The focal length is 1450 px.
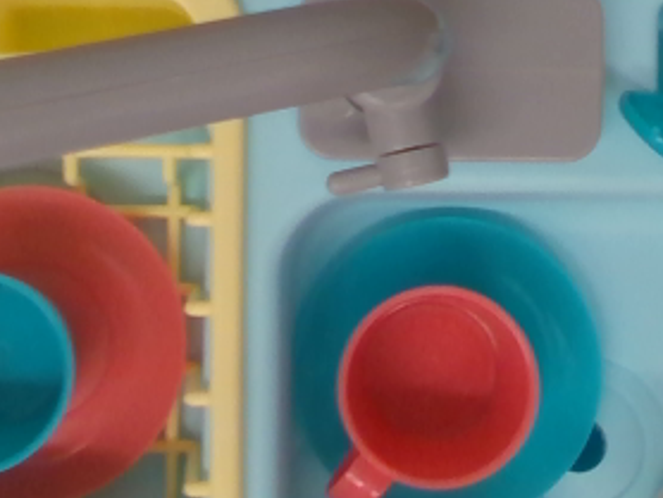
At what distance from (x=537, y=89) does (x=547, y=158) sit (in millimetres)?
19

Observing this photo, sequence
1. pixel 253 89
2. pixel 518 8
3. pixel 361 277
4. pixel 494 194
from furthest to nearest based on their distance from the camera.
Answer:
pixel 361 277 → pixel 494 194 → pixel 518 8 → pixel 253 89

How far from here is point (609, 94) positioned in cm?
40.4

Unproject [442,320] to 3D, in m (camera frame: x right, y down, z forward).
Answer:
(0.035, 0.023, 0.466)

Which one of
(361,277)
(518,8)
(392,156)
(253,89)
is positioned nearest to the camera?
(253,89)

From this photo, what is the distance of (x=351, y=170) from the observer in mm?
365

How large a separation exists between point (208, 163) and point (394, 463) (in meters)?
0.10

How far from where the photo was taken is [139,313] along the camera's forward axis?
447mm

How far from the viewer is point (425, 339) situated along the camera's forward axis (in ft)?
1.53

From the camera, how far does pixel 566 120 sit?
392 millimetres

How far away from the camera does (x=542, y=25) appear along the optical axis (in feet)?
1.27

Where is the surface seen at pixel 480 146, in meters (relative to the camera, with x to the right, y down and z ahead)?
(0.040, -0.028, 0.391)

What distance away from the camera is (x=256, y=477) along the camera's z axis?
41.1 centimetres

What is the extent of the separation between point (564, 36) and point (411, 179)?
0.07 m

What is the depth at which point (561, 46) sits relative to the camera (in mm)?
389

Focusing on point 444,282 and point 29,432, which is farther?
point 444,282

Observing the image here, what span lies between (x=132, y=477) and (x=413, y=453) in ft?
0.29

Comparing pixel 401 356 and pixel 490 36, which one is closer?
pixel 490 36

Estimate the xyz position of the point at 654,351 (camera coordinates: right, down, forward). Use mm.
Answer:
(105, 33, 475)

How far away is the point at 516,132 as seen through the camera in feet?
1.28

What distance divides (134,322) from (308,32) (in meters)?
0.21

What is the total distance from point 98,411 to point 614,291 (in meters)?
0.17
